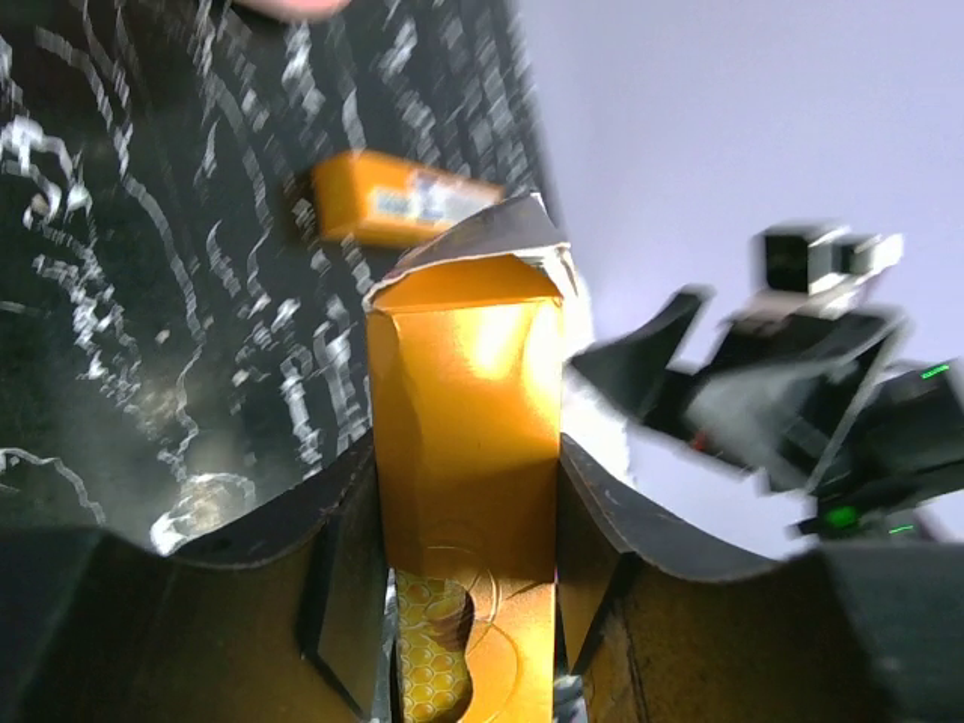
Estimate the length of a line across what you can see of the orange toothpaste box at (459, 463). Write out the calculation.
Real size ≈ 3.6 cm
Edge pixels: (378, 468), (558, 459)
Size in the image = √((558 − 378)² + (468 − 459)²) = 180 px
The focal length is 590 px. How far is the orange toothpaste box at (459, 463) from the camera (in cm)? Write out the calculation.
Distance = focal length × real size / size in the image = 590 × 3.6 / 180 = 11.8 cm
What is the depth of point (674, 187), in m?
0.712
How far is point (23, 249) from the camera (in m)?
0.253
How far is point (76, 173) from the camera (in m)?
0.274
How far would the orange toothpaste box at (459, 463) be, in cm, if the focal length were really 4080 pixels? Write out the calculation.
Distance = focal length × real size / size in the image = 4080 × 3.6 / 180 = 81.6 cm
